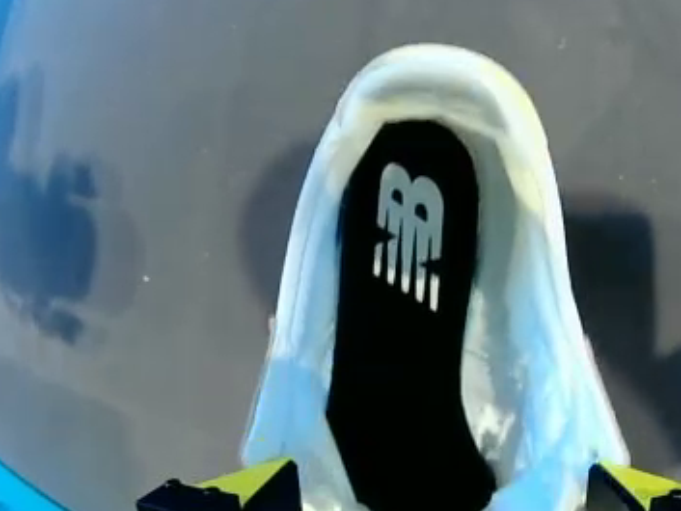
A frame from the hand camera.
**Question:** Calculate the distance from the point at 257,203 to the point at 660,438. Measure in mm. Number only.
**Answer:** 276

**Question:** Give me the depth of the point at 660,438. Measure in mm. Number only.
**Answer:** 170

**Question:** please estimate depth for the point at 572,91
Measure in mm. Number only.
**Answer:** 182

**Question:** What distance is the point at 257,203 from the camera at (mm)? Number only.
**Answer:** 223

